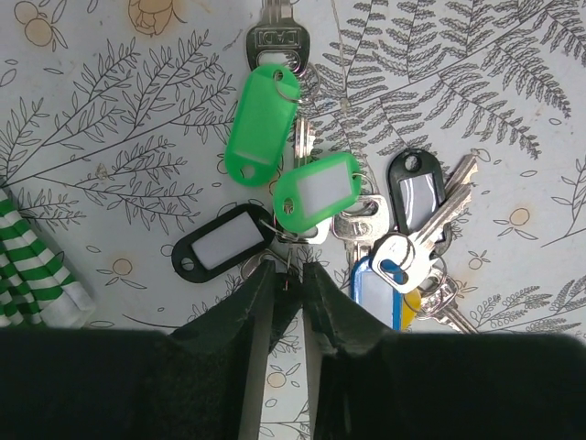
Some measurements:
distance the surface at column 34, row 132 and the surface at column 168, row 397
Reply in plain English.
=> Looks like 0.153 m.
Could you work out the distance between the surface at column 80, row 237 and the surface at column 314, row 245? Reply in plain English.
=> That's roughly 0.102 m.
Find out if the surface at column 34, row 132 is farther than 0.073 m from the camera
Answer yes or no.
=> yes
Depth of the surface at column 314, row 245 from the viewer? Reply in plain English.
=> Looks like 0.156 m.
Depth reading at the surface at column 168, row 167? Reply in plain English.
=> That's 0.147 m.
Between the surface at column 289, row 65 and the surface at column 168, row 397, which is nearer the lens? Reply in plain English.
=> The surface at column 168, row 397 is closer to the camera.
